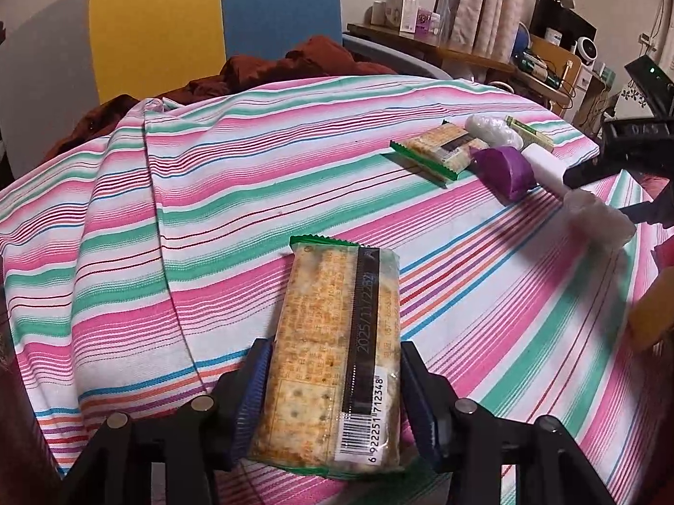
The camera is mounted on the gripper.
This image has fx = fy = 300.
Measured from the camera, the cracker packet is 10.4 centimeters away.
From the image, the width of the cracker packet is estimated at 4.7 centimeters.
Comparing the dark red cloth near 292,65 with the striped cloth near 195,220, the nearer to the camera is the striped cloth.
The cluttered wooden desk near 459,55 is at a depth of 70.4 centimeters.
